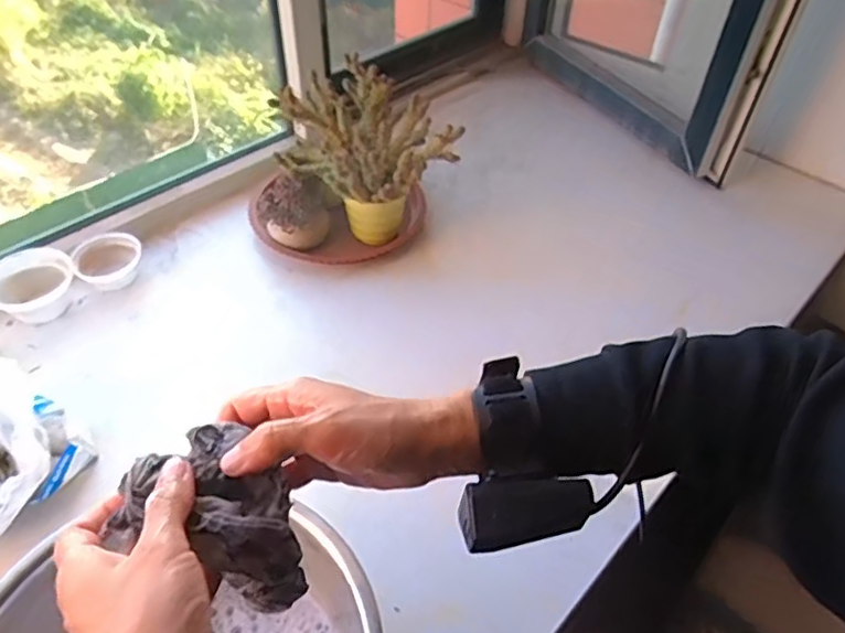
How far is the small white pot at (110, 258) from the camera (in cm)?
82.9
